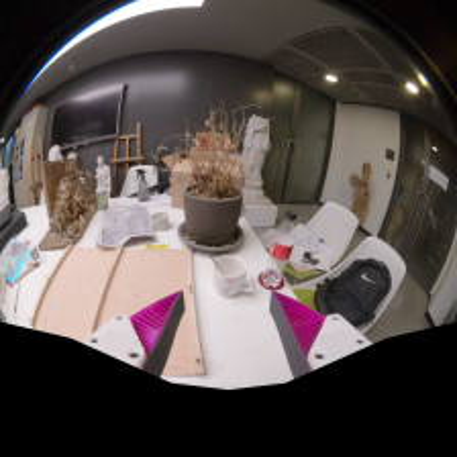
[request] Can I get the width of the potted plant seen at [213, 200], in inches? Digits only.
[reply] 7.8
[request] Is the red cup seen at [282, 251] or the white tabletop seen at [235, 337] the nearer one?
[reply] white tabletop
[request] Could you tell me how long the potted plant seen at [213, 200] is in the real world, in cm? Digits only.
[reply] 31.2
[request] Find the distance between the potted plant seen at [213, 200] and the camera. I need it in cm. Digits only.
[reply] 56.8
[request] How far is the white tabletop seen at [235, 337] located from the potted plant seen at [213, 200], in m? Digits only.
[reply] 0.407
